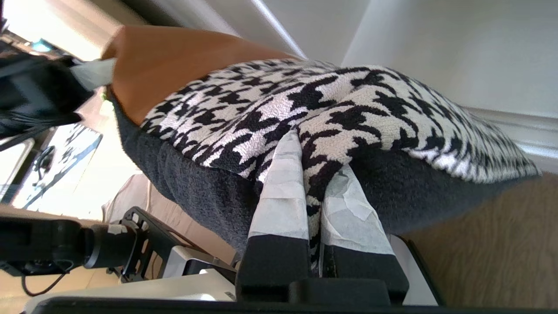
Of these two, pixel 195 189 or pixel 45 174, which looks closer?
pixel 195 189

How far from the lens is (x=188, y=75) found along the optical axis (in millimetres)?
262

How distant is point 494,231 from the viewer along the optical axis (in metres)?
0.646

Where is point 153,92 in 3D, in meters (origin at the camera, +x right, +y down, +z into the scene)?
(-0.108, -0.058, 0.248)

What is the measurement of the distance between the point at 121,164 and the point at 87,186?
0.497 m

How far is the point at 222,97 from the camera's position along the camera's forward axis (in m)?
0.220

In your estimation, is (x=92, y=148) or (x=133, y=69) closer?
(x=133, y=69)

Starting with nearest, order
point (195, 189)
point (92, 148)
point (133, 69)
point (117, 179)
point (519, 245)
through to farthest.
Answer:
point (195, 189)
point (133, 69)
point (519, 245)
point (117, 179)
point (92, 148)

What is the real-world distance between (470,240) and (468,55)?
19.22 inches

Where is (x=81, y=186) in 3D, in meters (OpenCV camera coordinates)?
(-1.677, 0.249, 2.416)

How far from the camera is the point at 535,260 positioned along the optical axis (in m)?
0.587

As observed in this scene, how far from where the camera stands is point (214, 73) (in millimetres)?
254

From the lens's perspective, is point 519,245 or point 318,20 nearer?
point 519,245

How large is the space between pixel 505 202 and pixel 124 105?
80.9 centimetres

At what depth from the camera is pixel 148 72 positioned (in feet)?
0.856

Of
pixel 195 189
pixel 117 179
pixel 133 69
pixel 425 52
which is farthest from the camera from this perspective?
pixel 117 179

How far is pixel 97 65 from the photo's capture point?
0.279m

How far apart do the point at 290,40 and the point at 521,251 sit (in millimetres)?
763

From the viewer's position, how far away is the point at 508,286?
596 millimetres

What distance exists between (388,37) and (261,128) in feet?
3.073

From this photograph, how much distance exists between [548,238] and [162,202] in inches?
62.69

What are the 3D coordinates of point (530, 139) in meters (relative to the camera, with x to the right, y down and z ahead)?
(0.568, -0.040, 0.606)

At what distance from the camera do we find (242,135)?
16.1 cm
